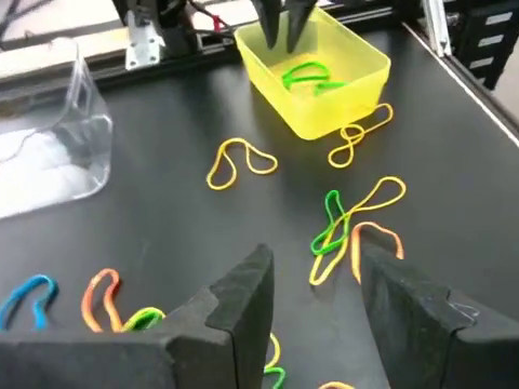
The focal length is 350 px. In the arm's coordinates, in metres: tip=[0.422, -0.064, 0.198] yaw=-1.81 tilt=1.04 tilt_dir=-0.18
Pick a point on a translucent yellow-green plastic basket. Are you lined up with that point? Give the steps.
Translucent yellow-green plastic basket: pixel (330, 44)
Going straight down, the gripper lands: below the image
Error right in the image ≈ 0.035 m
Error up in the image ≈ 0.416 m
Image right, in the arm's axes = (cos(yaw), sin(yaw)) = (cos(-1.81), sin(-1.81)) = (-0.237, -0.972)
Image up, in the arm's axes = (-sin(yaw), cos(yaw)) = (0.972, -0.237)
Move = error right × image right + error up × image up = 0.035 × (-0.237, -0.972) + 0.416 × (0.972, -0.237) = (0.396, -0.133) m
Goal = tip + move = (0.422, -0.064) + (0.396, -0.133) = (0.818, -0.197) m
Length of the move = √(0.396² + (-0.133)²) = 0.418 m
Lined up (within 0.02 m)? 0.418 ≥ 0.02, so no
